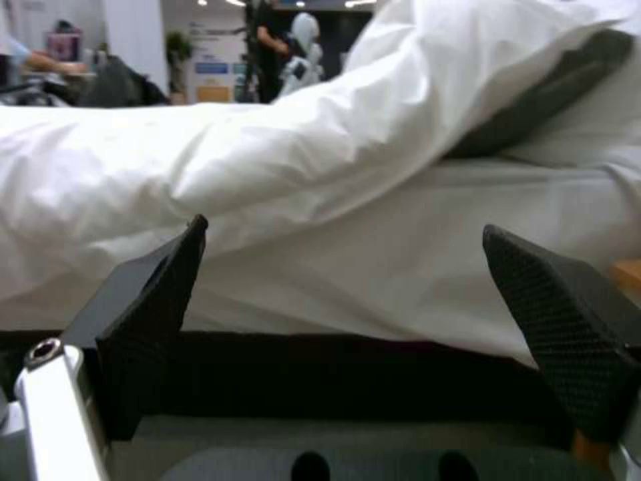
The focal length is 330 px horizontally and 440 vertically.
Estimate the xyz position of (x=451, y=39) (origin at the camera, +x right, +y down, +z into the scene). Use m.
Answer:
(0.164, -0.199, 0.424)

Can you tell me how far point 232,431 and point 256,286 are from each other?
212mm

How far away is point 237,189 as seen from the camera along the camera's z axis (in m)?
0.382

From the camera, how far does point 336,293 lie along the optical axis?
0.450 m

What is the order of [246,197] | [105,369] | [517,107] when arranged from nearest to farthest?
[105,369] < [246,197] < [517,107]

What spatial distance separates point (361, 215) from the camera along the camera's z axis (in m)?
0.426

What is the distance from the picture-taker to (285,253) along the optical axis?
432mm

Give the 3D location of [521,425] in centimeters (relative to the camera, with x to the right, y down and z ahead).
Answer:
(32.5, 22.6, 54.2)

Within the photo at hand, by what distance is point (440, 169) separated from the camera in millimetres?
433

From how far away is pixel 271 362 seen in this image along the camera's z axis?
1.674 ft

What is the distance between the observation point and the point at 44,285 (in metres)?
0.416

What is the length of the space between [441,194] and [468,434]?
0.311 meters

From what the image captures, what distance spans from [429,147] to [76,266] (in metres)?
0.444

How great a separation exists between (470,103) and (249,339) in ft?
1.274

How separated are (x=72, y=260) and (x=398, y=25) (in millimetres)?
530

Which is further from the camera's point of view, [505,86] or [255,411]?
[255,411]

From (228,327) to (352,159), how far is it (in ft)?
0.851

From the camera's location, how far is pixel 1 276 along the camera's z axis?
1.315ft

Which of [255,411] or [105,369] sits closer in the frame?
[105,369]

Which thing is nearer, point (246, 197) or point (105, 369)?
point (105, 369)

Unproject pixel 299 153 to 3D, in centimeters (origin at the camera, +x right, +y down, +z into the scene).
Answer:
(-2.9, -8.0, 38.7)

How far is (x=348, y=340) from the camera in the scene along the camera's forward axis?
499 mm

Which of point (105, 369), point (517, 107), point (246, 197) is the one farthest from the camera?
point (517, 107)
